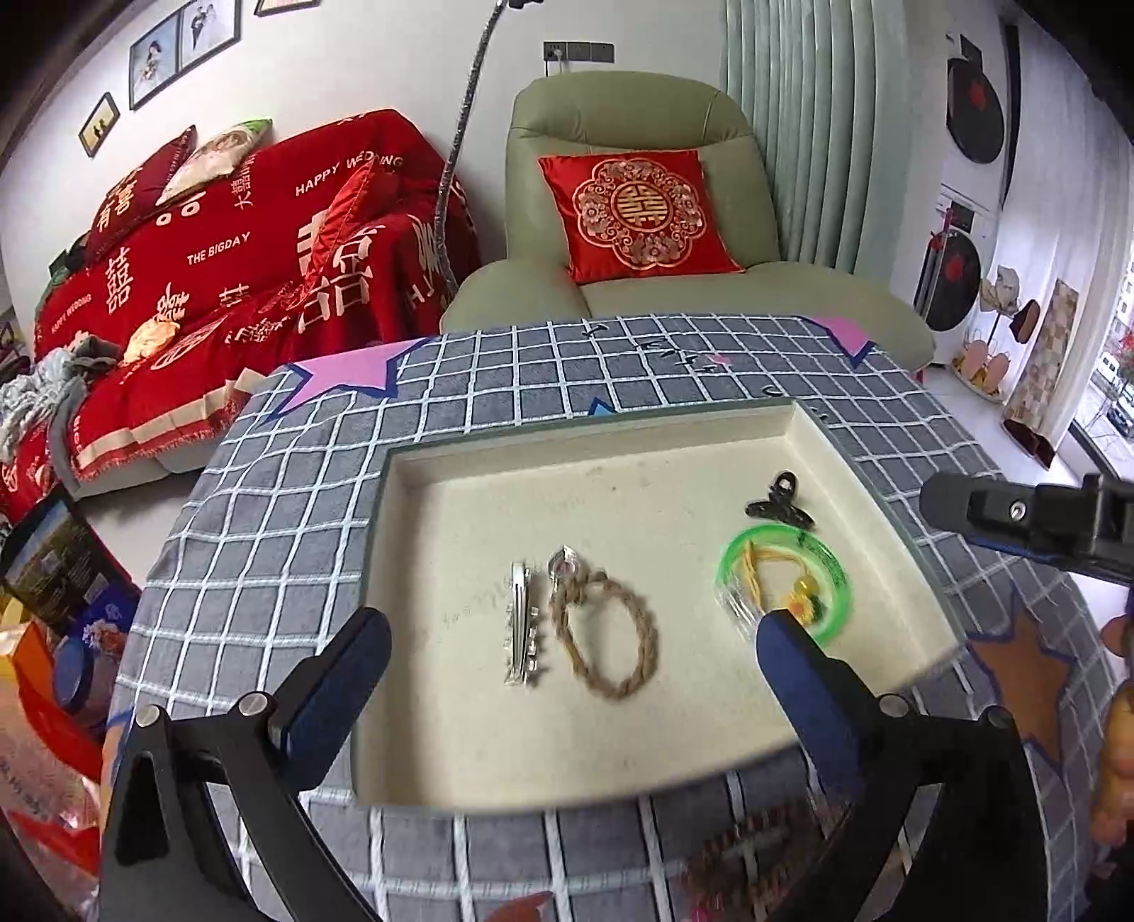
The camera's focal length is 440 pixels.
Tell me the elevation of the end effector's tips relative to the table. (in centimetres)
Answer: 8.0 centimetres
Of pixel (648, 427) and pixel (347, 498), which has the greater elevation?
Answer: Pixel (648, 427)
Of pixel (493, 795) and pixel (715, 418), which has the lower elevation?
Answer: Pixel (493, 795)
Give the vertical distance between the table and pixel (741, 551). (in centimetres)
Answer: 1.8 centimetres
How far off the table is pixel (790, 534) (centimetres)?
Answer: 1.6 centimetres
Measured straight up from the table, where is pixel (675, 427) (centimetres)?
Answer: 2.0 centimetres
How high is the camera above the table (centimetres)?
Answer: 19.6 centimetres
